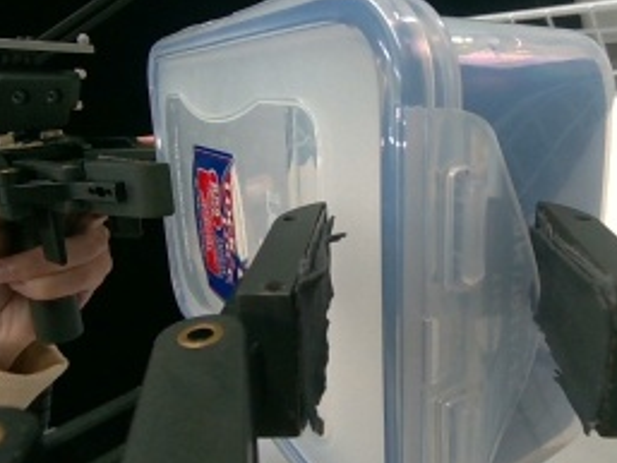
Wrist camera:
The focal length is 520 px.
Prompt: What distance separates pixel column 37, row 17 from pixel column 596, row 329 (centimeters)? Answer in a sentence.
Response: The distance from pixel column 37, row 17 to pixel column 596, row 329 is 118.4 cm.

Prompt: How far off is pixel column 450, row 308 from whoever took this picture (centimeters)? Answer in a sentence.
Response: Pixel column 450, row 308 has a depth from the camera of 9.2 cm.

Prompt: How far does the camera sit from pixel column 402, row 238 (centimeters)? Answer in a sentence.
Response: Along the camera's viewing axis, pixel column 402, row 238 is 8.9 cm out.

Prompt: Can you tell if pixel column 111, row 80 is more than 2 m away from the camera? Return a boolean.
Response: False

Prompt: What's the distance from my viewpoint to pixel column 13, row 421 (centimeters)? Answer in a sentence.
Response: The estimated depth of pixel column 13, row 421 from the camera is 6.6 cm.

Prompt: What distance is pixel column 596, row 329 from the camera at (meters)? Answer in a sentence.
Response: The estimated depth of pixel column 596, row 329 from the camera is 0.071 m.

